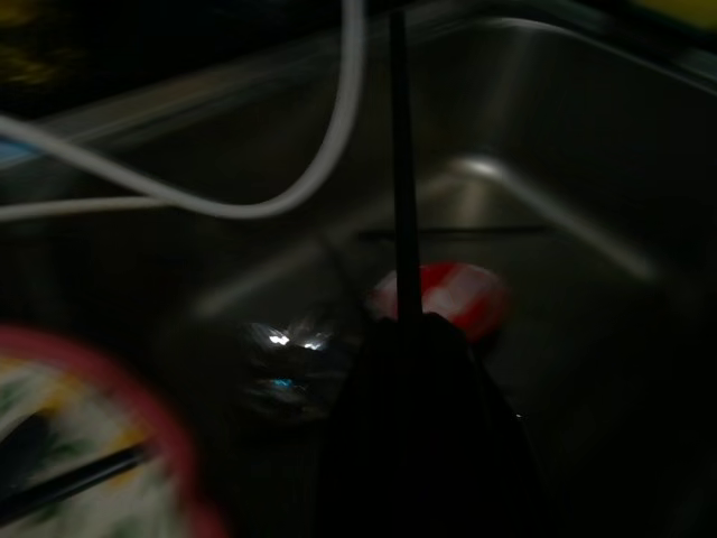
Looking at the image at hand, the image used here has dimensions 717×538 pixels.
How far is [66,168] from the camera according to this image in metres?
0.272

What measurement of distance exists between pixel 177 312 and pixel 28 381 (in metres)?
0.236

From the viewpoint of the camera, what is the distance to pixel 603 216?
486 millimetres

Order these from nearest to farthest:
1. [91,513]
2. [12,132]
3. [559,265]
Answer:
[91,513]
[12,132]
[559,265]

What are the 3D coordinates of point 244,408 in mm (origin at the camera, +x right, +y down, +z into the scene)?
(-97, 113, 367)

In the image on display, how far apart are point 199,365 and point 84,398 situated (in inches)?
9.47

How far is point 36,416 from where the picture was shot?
0.145 m

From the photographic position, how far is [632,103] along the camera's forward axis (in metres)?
0.415

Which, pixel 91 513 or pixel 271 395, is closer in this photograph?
pixel 91 513

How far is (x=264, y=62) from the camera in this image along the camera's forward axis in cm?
34.2

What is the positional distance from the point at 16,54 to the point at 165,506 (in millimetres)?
290

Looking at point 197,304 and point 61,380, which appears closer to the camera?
point 61,380

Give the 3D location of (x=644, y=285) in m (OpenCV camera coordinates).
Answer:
(0.286, 0.017, 0.461)

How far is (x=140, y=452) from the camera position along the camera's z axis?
0.138 m

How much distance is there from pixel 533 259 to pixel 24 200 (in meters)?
0.442

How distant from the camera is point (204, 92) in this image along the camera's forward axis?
0.319 m

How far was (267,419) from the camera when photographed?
364mm

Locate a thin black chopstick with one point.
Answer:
(401, 169)
